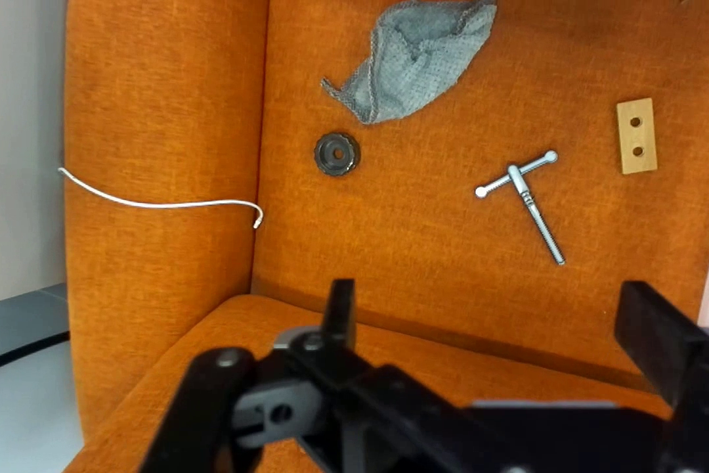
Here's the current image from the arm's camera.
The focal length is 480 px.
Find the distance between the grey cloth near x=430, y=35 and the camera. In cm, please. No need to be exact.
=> 63 cm
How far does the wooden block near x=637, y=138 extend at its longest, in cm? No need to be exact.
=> 9 cm
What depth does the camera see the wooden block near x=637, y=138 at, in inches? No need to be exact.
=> 24 in
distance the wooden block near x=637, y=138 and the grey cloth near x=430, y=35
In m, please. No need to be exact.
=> 0.29 m
